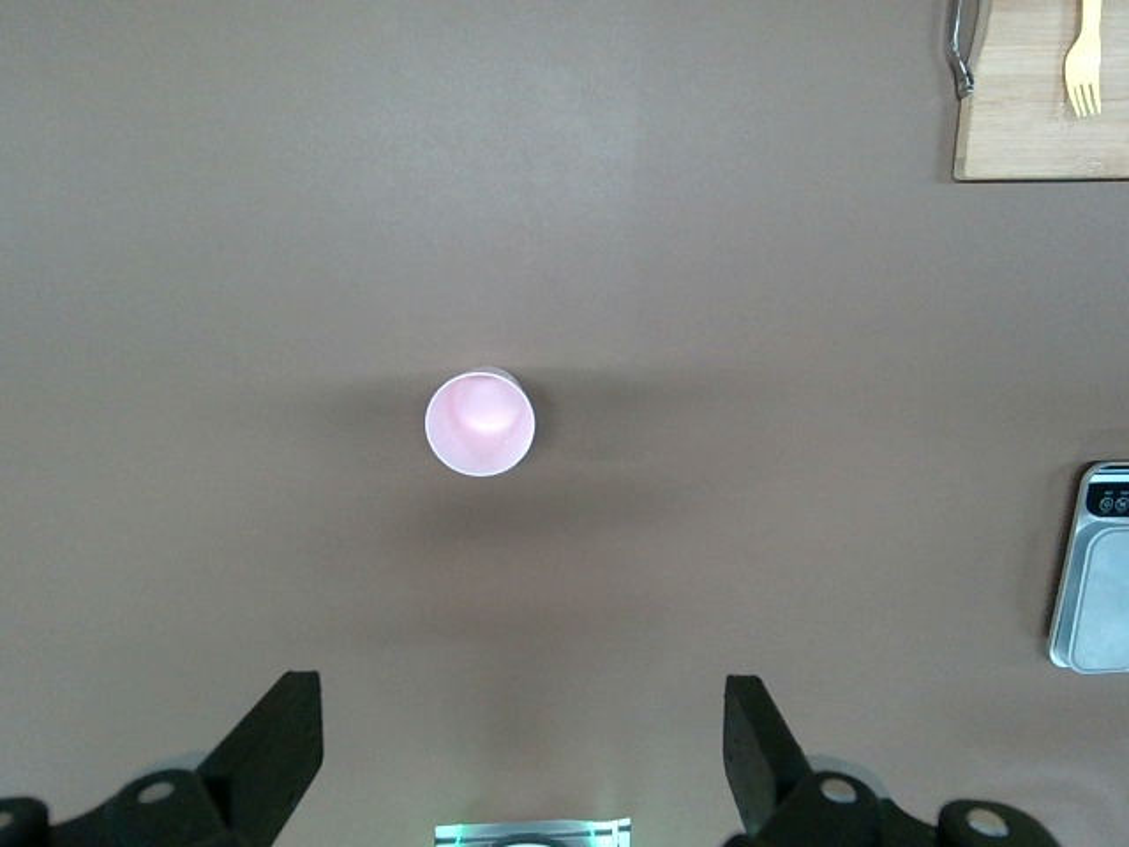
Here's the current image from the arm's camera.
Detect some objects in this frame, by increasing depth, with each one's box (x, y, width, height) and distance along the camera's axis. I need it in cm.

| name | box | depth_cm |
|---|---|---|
| wooden fork | [1064, 0, 39, 116] | 49.8 |
| wooden tray | [954, 0, 175, 180] | 51.2 |
| white cup | [425, 367, 110, 109] | 55.5 |
| kitchen scale | [1050, 461, 79, 213] | 61.2 |

